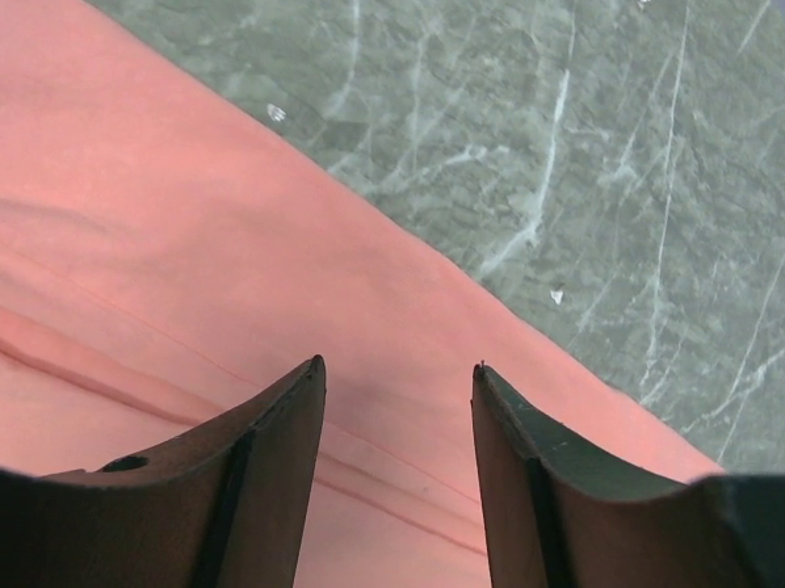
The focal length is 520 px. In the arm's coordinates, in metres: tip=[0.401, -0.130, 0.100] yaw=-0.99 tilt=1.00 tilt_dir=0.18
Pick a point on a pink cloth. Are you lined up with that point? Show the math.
Pink cloth: at (185, 257)
Where the gripper would land if it went straight down: (302, 353)
Error right in the image ~ -0.047 m
Error up in the image ~ 0.038 m
Image right, in the arm's axes = (cos(yaw), sin(yaw)) = (cos(-0.99), sin(-0.99)) = (0.549, -0.836)
Image up, in the arm's axes = (-sin(yaw), cos(yaw)) = (0.836, 0.549)
Move = error right * image right + error up * image up = -0.047 * (0.549, -0.836) + 0.038 * (0.836, 0.549) = (0.006, 0.060) m
Goal = tip + move = (0.401, -0.130) + (0.006, 0.060) = (0.407, -0.070) m
Length of the move = sqrt(0.006**2 + 0.060**2) = 0.060 m
Lined up (within 0.02 m)? 0.060 >= 0.02, so no
